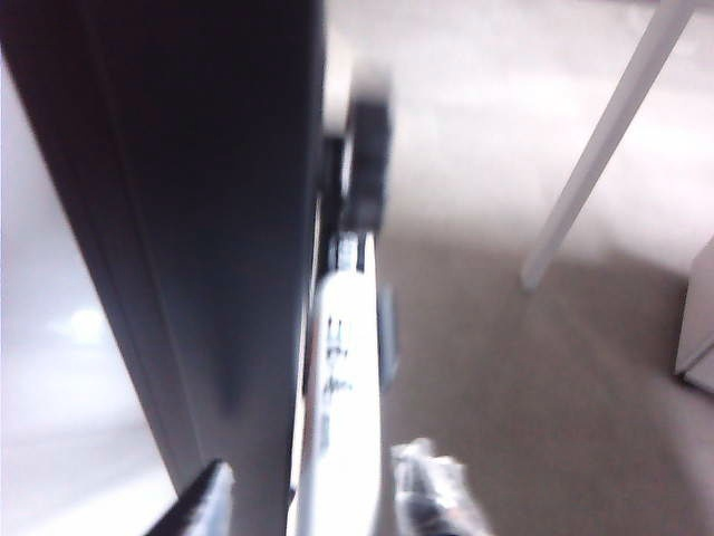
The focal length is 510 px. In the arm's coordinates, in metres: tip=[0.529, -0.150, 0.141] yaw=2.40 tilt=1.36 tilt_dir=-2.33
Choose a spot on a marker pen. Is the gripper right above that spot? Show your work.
Marker pen: at (335, 413)
Where the gripper would land: (316, 463)
Offset right in the picture ≈ 0.003 m
Offset up in the picture ≈ 0.006 m
Picture right, in the arm's axes = (cos(yaw), sin(yaw)) = (cos(2.40), sin(2.40)) = (-0.737, 0.675)
Picture up, in the arm's axes = (-sin(yaw), cos(yaw)) = (-0.675, -0.737)
Move = offset right × picture right + offset up × picture up = 0.003 × (-0.737, 0.675) + 0.006 × (-0.675, -0.737) = (-0.006, -0.002) m
Goal = tip + move = (0.529, -0.150) + (-0.006, -0.002) = (0.523, -0.152) m
Distance to move = √((-0.006)² + (-0.002)²) = 0.006 m
Lined up (within 0.02 m)? 0.006 < 0.02, so yes
